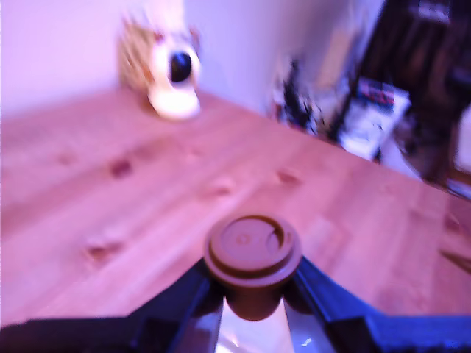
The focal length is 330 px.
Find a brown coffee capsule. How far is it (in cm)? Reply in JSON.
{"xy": [252, 250], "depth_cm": 9.2}
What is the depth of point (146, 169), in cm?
45.1
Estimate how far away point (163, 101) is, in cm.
56.8
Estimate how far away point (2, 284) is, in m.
0.288
